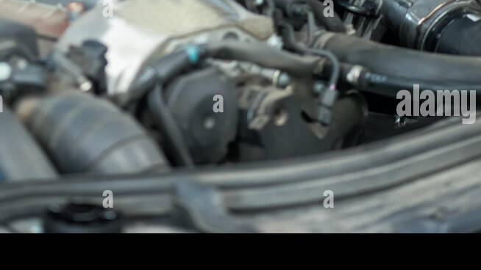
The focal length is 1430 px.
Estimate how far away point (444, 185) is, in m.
1.03
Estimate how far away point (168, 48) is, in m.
1.08
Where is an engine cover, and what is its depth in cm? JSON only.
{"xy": [160, 26], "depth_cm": 109.2}
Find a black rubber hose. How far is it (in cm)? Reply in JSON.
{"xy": [449, 70], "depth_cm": 115.3}
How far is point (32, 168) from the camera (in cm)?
98.3
